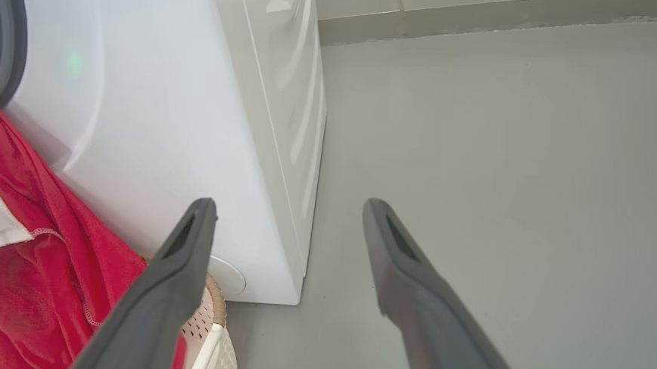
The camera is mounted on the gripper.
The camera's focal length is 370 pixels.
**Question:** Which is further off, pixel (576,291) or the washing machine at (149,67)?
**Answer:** pixel (576,291)

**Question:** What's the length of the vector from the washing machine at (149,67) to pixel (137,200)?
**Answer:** around 5.2 in

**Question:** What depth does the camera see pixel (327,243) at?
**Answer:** around 21.4 in

